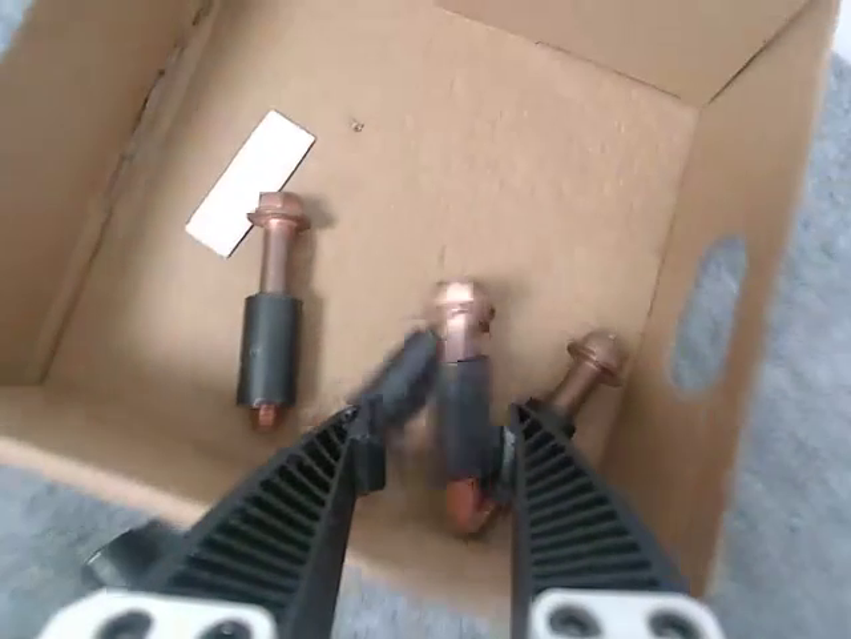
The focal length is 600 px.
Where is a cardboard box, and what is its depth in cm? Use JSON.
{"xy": [515, 163], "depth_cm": 21.4}
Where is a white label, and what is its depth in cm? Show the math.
Location: (279, 143)
Edges: (205, 244), (293, 124)
Size in the image = sqrt((293 - 205)^2 + (244 - 124)^2) = 149 px
True size ≈ 5.1 cm
Depth = focal length * true size / size in the image = 600 * 5.1 / 149 = 20.5 cm
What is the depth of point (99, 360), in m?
0.190
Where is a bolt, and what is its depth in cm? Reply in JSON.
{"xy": [599, 353], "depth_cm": 19.1}
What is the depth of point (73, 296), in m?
0.188
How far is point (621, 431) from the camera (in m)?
0.198
